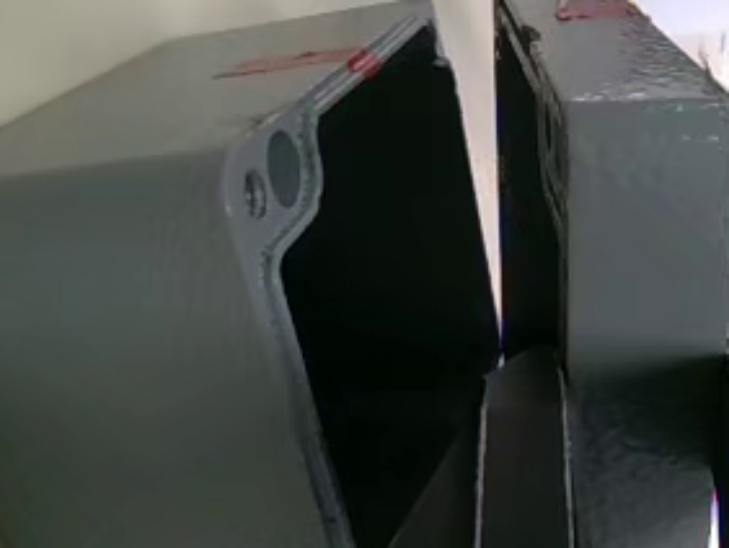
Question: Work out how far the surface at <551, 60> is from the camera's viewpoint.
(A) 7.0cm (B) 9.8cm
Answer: (B) 9.8cm

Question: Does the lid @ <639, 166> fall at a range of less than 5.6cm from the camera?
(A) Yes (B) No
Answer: (B) No

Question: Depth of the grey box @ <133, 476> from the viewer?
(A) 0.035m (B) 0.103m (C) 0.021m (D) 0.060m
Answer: (B) 0.103m

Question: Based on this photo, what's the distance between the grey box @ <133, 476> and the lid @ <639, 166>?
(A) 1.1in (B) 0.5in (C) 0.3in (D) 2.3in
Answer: (D) 2.3in

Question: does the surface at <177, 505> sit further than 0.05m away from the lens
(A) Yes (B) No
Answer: (A) Yes

